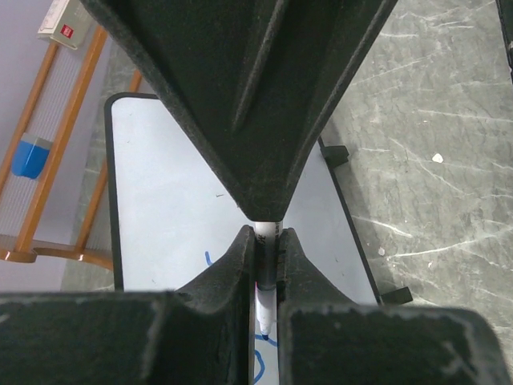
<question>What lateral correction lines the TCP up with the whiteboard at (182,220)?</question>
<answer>left: 7.6cm</answer>
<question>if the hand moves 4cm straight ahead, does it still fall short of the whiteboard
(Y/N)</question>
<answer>Y</answer>
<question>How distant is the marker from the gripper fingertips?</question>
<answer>3.2cm</answer>
